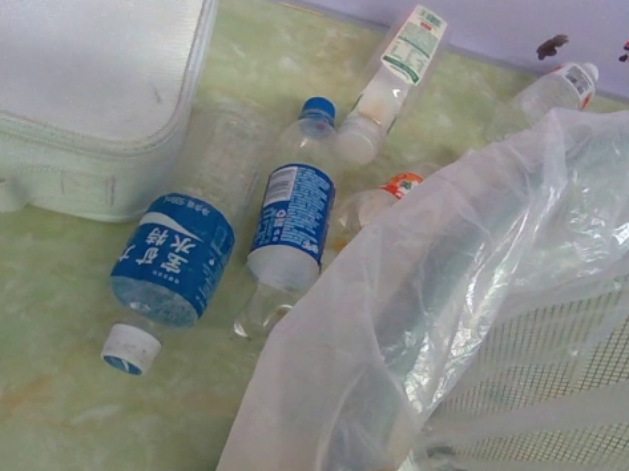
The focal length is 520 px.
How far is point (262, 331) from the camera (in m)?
0.388
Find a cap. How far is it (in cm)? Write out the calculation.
Pixel: (132, 349)
Opposite edges: (108, 338), (152, 360)
Span in the image = √((152 − 108)² + (360 − 338)²) = 49 px
Actual span ≈ 2.9 cm
Distance from the camera = focal length × actual span ÷ span in the image = 520 × 2.9 ÷ 49 = 30.8 cm
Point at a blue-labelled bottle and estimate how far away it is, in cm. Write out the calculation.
Pixel: (170, 265)
Opposite edges: (142, 218), (228, 261)
Span in the image = √((228 − 142)² + (261 − 218)²) = 96 px
Actual span ≈ 6.1 cm
Distance from the camera = focal length × actual span ÷ span in the image = 520 × 6.1 ÷ 96 = 33.0 cm
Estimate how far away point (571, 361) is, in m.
0.183
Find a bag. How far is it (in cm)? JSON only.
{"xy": [43, 93], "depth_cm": 30.0}
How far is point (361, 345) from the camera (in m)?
0.081
